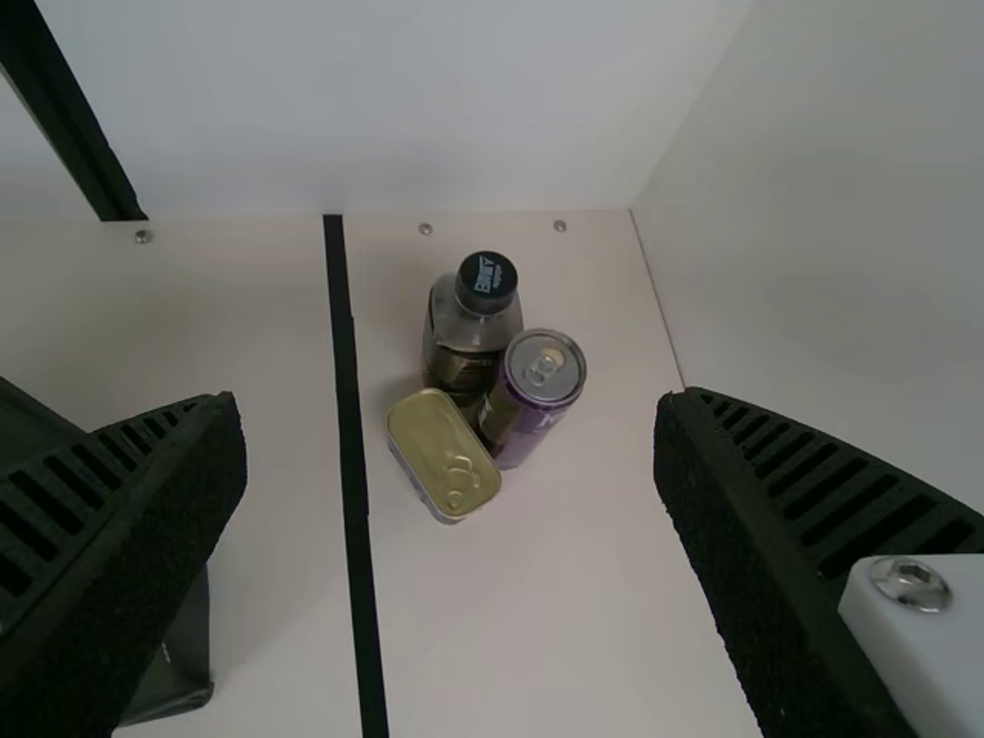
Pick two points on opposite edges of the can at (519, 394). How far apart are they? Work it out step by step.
True size ≈ 4.7 cm
Endpoints: (496, 384), (562, 415)
Size in the image = √((562 − 496)² + (415 − 384)²) = 73 px
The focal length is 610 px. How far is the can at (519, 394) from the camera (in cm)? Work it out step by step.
Depth = focal length × true size / size in the image = 610 × 4.7 / 73 = 39.3 cm
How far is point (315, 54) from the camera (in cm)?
42.9
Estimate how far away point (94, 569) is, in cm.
7.0
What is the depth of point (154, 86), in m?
0.430
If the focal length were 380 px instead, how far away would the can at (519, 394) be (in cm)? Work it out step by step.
Depth = focal length × true size / size in the image = 380 × 4.7 / 73 = 24.5 cm
